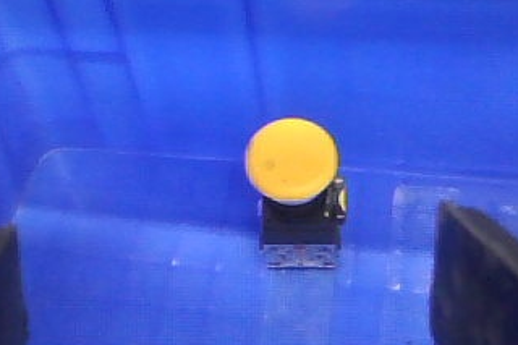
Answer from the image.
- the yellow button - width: 3.8 centimetres.
